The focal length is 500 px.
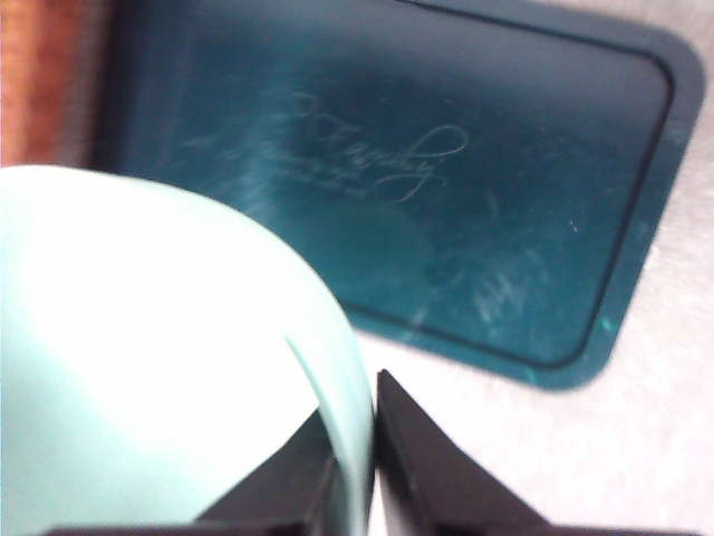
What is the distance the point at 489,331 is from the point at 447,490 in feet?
0.55

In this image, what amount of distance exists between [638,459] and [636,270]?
9.0 centimetres

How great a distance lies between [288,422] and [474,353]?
0.10 metres

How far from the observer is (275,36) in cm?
23.1

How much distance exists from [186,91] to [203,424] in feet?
0.53

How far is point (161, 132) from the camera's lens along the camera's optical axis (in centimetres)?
24.6

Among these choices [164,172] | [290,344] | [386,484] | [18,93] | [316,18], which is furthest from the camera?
[164,172]

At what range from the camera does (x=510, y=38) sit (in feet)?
0.71

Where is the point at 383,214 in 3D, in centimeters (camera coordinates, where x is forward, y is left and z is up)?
(23.6, -0.8, 2.4)

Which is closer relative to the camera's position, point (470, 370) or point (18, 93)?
point (18, 93)

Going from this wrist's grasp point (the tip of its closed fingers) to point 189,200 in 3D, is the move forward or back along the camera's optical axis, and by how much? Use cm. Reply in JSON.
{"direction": "forward", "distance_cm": 1.8}

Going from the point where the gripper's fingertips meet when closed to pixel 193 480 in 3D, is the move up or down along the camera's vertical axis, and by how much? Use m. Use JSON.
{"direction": "down", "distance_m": 0.043}

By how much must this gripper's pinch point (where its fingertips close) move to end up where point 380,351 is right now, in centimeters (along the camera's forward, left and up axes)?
(12.5, -0.6, -1.2)

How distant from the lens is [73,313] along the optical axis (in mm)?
140

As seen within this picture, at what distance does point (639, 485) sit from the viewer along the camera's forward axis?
0.780 feet

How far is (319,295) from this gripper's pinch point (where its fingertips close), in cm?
3.0

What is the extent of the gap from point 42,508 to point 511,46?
0.23 m

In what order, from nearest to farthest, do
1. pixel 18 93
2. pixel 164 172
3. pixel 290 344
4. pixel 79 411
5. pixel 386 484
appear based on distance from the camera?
1. pixel 386 484
2. pixel 290 344
3. pixel 79 411
4. pixel 18 93
5. pixel 164 172

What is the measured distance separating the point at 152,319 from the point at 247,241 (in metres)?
0.04

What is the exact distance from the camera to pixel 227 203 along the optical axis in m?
0.25

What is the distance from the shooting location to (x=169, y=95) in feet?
0.80

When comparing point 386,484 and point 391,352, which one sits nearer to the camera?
point 386,484

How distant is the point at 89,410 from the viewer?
0.15m

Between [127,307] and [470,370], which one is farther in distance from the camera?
[470,370]

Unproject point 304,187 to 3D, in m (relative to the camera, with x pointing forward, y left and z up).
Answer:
(0.239, 0.030, 0.038)

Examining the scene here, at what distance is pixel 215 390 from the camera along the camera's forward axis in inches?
6.18

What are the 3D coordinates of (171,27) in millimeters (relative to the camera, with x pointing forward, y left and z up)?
(237, 91, 112)
